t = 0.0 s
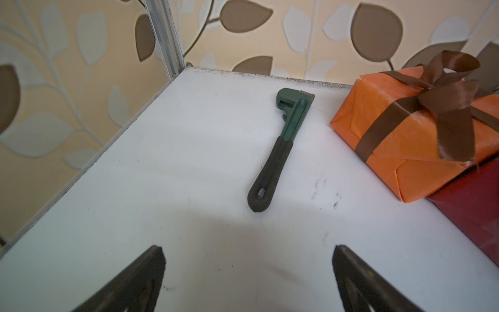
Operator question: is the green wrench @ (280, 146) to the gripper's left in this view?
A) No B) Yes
A
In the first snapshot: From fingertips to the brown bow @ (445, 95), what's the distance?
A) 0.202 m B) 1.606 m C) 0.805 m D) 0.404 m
A
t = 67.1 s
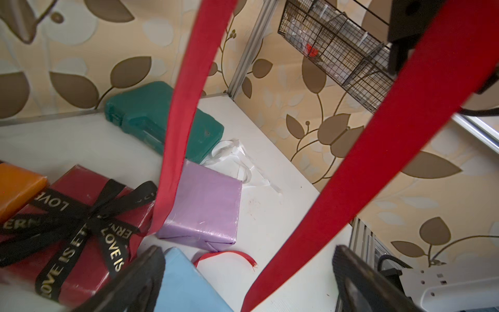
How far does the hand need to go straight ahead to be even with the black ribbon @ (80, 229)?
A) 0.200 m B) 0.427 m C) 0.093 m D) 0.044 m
C
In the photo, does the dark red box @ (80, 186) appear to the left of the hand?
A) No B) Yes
B
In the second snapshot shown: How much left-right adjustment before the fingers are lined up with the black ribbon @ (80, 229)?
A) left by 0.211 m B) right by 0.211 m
A
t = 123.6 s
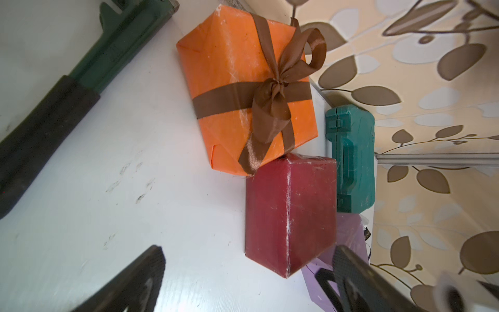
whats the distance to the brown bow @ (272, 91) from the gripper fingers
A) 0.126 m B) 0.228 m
A
